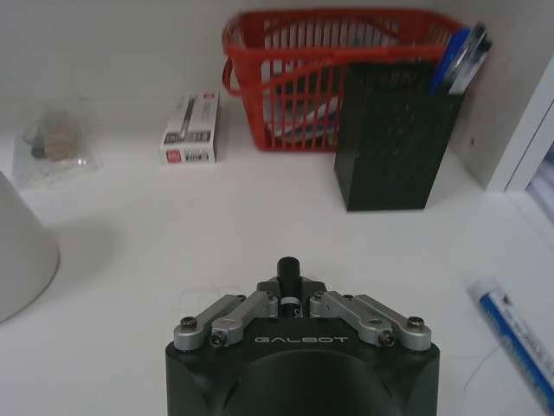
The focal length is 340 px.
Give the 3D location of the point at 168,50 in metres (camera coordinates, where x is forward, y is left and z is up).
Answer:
(0.457, 0.143, 0.217)

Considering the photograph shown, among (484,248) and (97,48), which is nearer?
(484,248)

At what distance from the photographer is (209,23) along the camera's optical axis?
436 mm

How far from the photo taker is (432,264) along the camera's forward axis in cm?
25.7

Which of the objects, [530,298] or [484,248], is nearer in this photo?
[530,298]

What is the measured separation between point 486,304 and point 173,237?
23.4cm

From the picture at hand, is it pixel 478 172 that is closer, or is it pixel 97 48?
pixel 478 172

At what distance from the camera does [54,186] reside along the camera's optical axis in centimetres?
33.8

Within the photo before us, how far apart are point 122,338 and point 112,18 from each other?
40.8 cm

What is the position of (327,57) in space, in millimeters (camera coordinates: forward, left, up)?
(286, -46, 130)

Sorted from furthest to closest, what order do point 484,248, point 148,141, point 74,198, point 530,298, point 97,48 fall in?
point 97,48, point 148,141, point 74,198, point 484,248, point 530,298

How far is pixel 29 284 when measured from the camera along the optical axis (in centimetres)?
23.0

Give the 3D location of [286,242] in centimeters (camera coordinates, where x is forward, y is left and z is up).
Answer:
(27.7, -1.1, -2.6)

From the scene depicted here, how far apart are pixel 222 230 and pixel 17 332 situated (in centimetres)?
15.6

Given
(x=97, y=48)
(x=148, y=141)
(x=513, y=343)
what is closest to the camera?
(x=513, y=343)

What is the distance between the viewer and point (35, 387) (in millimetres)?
194

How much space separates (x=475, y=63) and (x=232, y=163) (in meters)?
0.23

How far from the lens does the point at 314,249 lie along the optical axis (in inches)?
10.70

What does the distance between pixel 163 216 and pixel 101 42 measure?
303 mm

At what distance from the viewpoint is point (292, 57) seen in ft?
0.95

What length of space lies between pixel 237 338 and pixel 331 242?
0.556ft

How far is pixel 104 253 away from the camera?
0.887ft

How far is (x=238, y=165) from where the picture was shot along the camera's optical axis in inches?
14.27
